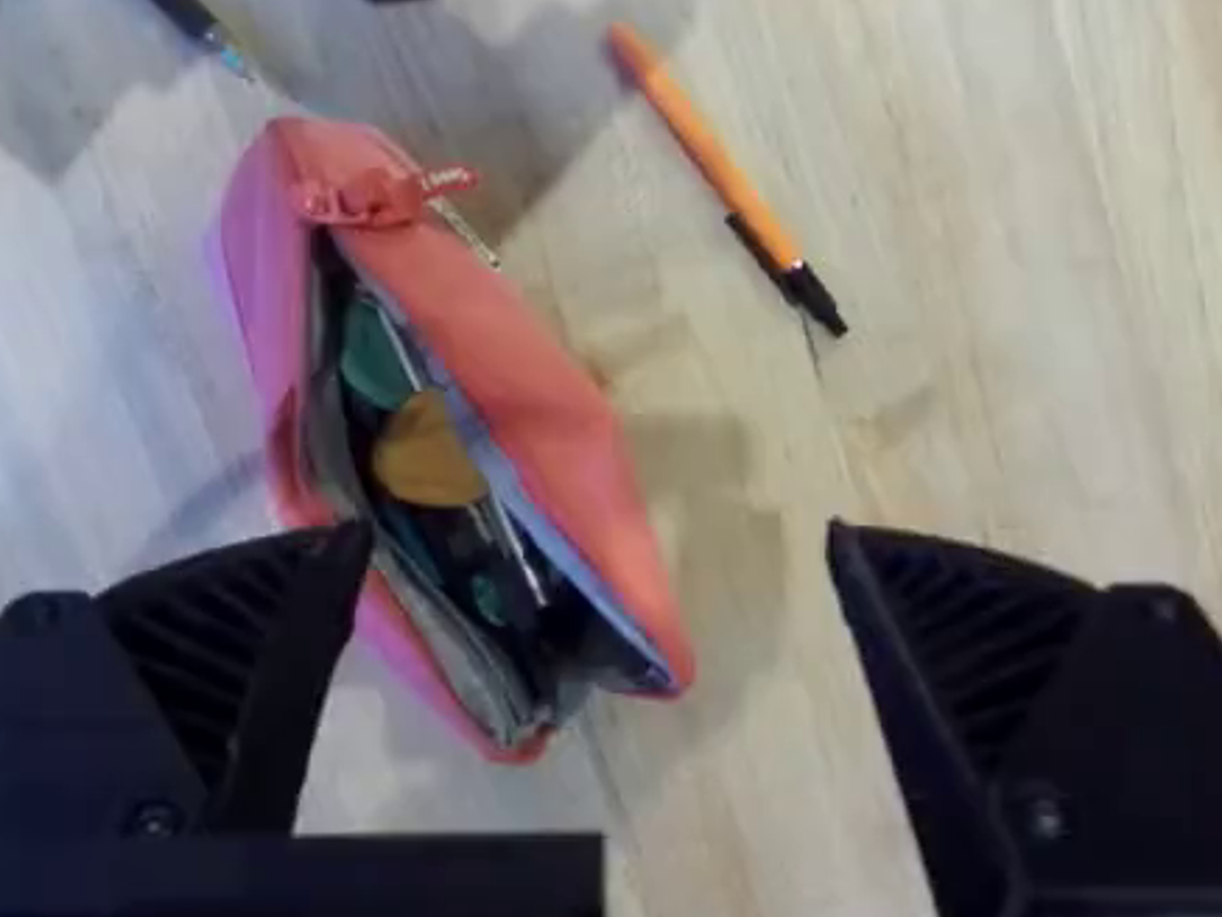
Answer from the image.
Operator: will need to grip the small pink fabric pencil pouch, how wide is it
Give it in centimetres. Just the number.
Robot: 10.3
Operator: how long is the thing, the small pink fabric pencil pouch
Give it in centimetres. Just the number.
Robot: 20.9
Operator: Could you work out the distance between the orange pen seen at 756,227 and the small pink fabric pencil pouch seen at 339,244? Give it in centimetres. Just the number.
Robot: 17.2
